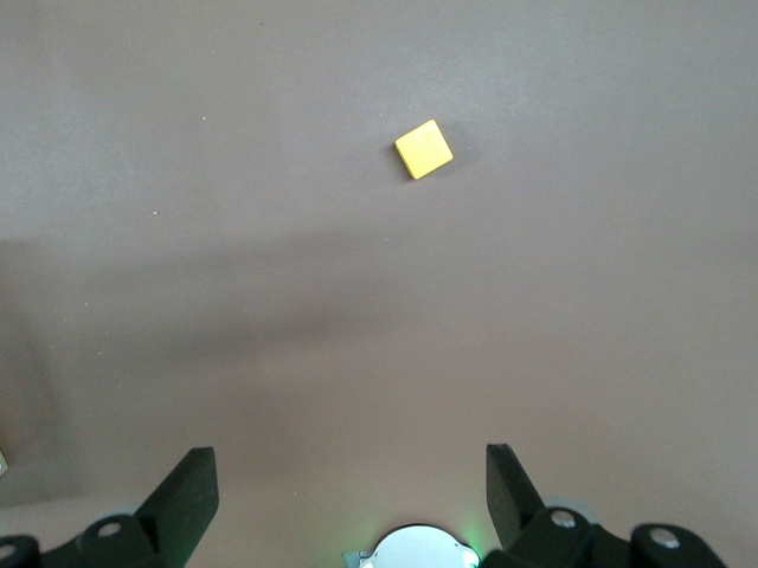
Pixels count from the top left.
the yellow cube along-axis offset from the fingertips: 38.5 centimeters
TCP line-up move for the yellow cube: right by 6.3 centimeters, up by 17.2 centimeters
